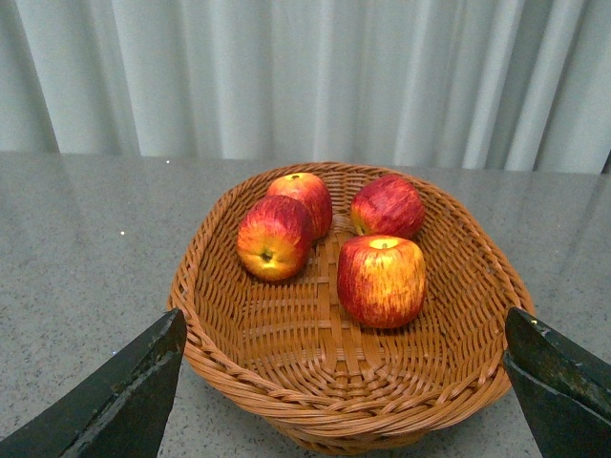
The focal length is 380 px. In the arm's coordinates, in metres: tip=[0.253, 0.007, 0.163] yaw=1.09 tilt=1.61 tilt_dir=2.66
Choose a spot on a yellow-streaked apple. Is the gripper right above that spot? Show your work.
Yellow-streaked apple: at (304, 186)
Going straight down, the gripper lands: below the picture
Gap right in the picture ≈ -0.008 m
Gap up in the picture ≈ 0.270 m
Picture right, in the arm's axes = (cos(yaw), sin(yaw)) = (cos(1.09), sin(1.09)) = (0.462, 0.887)
Picture up, in the arm's axes = (-sin(yaw), cos(yaw)) = (-0.887, 0.462)
Move = gap right × picture right + gap up × picture up = -0.008 × (0.462, 0.887) + 0.270 × (-0.887, 0.462) = (-0.243, 0.118) m
Goal = tip + move = (0.253, 0.007) + (-0.243, 0.118) = (0.010, 0.125) m
Distance to move = √((-0.243)² + 0.118²) = 0.270 m
Lined up (within 0.02 m)? 0.270 ≥ 0.02, so no
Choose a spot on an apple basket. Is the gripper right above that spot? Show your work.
Apple basket: at (345, 386)
Going straight down, the gripper lands: below the picture
Gap right in the picture ≈ 0.021 m
Gap up in the picture ≈ 0.094 m
Picture right, in the arm's axes = (cos(yaw), sin(yaw)) = (cos(1.09), sin(1.09)) = (0.462, 0.887)
Picture up, in the arm's axes = (-sin(yaw), cos(yaw)) = (-0.887, 0.462)
Move = gap right × picture right + gap up × picture up = 0.021 × (0.462, 0.887) + 0.094 × (-0.887, 0.462) = (-0.074, 0.062) m
Goal = tip + move = (0.253, 0.007) + (-0.074, 0.062) = (0.179, 0.069) m
Distance to move = √((-0.074)² + 0.062²) = 0.097 m
Lined up (within 0.02 m)? 0.097 ≥ 0.02, so no
